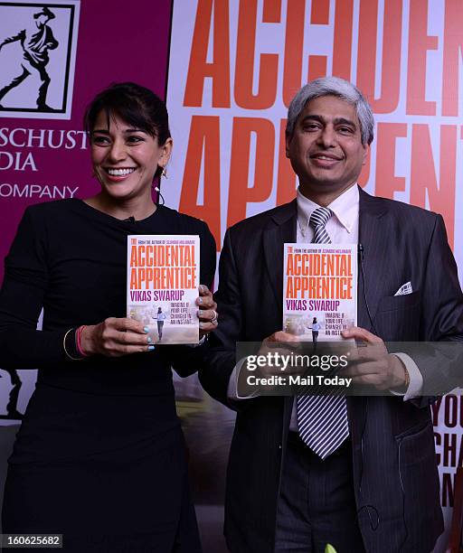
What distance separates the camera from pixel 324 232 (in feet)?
5.66

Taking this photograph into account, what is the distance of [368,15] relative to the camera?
119 inches

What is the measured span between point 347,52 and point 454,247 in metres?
1.01

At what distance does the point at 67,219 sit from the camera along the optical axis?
170 cm

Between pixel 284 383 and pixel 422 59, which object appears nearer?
pixel 284 383

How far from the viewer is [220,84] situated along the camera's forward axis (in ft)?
9.93

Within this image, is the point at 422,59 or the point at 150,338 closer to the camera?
the point at 150,338

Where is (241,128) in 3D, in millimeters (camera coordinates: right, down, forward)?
(48, -678, 2998)

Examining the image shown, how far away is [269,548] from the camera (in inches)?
63.6

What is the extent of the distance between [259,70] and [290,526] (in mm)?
2087

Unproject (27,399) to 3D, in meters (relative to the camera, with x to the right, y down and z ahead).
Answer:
(-0.92, 0.56, 2.94)

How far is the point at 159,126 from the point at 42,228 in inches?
16.1

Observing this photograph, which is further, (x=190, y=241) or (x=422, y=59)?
(x=422, y=59)

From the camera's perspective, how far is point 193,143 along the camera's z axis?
3.01 meters

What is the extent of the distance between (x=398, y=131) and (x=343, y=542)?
6.28 feet

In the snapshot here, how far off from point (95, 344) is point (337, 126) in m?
0.86

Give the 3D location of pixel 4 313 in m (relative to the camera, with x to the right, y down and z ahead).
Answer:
(-0.56, 0.09, 1.63)

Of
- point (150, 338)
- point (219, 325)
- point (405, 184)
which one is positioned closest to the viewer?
point (150, 338)

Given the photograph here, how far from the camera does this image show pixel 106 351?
1.48m

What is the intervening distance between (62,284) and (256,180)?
151 cm

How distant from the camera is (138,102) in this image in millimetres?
1716

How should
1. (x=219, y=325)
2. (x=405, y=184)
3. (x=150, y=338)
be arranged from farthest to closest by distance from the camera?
(x=405, y=184) > (x=219, y=325) > (x=150, y=338)

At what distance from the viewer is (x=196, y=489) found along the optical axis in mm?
2926
